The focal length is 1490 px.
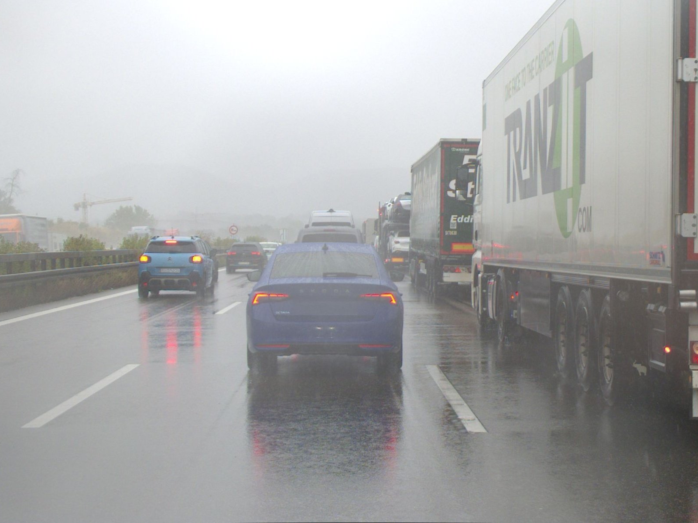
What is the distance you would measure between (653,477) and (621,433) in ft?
1.16

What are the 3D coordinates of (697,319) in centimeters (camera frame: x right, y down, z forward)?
(234, 39, 1002)

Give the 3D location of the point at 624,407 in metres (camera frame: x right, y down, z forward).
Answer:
(1.85, 0.97, 10.03)

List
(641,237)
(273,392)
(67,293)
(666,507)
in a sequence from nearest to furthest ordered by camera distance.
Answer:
(666,507) < (641,237) < (273,392) < (67,293)

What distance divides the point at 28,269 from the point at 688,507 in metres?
27.3

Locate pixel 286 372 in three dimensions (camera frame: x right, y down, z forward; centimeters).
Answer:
(-67, 118, 1591)

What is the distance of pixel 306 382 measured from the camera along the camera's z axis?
15.7m

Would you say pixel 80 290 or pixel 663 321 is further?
pixel 80 290

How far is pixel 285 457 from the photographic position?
1577 cm

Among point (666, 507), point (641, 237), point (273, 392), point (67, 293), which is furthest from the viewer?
point (67, 293)

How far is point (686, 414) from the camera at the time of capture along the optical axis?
9979mm

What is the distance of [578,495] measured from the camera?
33.2ft

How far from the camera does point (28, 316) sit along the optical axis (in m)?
28.4

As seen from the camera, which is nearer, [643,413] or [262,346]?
[643,413]

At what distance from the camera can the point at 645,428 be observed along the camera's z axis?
1000cm

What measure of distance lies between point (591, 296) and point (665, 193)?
33.5 inches

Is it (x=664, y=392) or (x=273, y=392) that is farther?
(x=273, y=392)

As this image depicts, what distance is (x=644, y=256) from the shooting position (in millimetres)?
10085

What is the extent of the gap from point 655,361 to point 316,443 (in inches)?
248

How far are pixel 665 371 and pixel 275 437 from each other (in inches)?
255

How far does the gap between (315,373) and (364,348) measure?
0.58m

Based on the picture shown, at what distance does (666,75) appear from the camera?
10102mm

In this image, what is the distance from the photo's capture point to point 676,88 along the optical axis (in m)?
10.0
